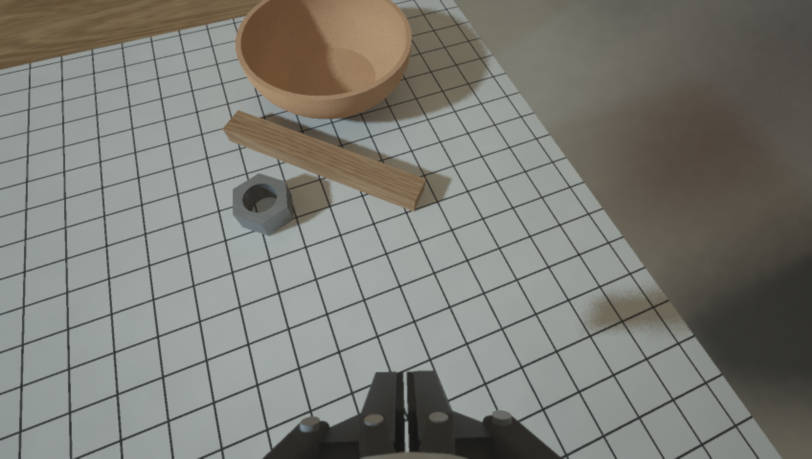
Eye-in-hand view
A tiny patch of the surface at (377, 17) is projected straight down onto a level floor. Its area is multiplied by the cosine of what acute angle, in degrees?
71
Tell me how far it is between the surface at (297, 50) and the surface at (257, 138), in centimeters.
9.2
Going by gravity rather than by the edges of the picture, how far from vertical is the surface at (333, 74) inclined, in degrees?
90
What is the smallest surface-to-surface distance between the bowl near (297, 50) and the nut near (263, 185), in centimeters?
4.7
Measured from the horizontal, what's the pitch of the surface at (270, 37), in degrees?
59
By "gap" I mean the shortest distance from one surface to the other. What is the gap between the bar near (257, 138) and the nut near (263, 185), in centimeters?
2.1
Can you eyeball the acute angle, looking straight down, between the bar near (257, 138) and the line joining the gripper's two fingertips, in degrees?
25
